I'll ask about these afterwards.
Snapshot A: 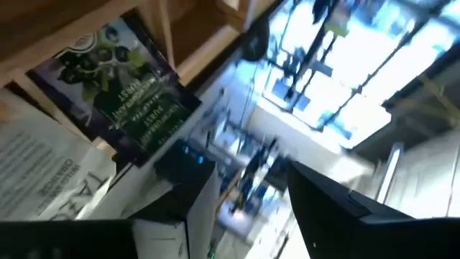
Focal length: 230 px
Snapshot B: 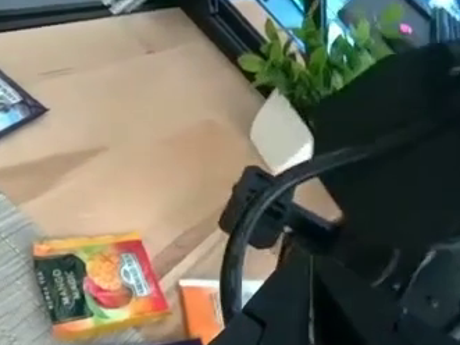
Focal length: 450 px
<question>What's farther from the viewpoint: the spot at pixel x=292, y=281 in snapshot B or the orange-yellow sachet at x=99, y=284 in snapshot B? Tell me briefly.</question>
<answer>The farther one is the orange-yellow sachet at x=99, y=284 in snapshot B.</answer>
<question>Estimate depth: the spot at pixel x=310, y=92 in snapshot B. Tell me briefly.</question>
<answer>It's roughly 1.3ft from the lens.</answer>
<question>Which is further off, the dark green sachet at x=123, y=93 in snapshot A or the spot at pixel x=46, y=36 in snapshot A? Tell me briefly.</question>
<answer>Farther: the dark green sachet at x=123, y=93 in snapshot A</answer>
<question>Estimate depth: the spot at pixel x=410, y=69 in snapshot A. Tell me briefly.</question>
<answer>8.1ft or so.</answer>
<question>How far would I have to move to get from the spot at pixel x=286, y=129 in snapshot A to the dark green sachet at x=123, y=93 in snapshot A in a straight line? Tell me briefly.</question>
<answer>Best guess: 11.0ft.</answer>
